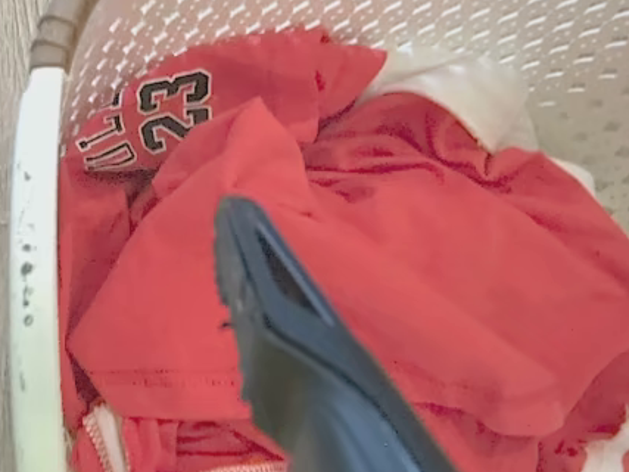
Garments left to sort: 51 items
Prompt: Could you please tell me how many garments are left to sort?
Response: 51 items

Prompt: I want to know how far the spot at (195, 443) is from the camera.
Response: 28.0 centimeters.

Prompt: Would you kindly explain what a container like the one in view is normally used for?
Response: It is normally used for holding laundry or other household items.

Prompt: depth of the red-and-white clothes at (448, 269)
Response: 31.1 centimeters.

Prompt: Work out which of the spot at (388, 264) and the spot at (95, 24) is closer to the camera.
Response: The spot at (95, 24).

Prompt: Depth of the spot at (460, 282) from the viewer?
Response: 31.3 centimeters.

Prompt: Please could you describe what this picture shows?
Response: A dark gripper finger extends over a pale plastic basket holding red and white fabric, including a red piece with the number 23 on it.

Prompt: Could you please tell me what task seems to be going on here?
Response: The gripper seems to be reaching into a basket to handle clothes.

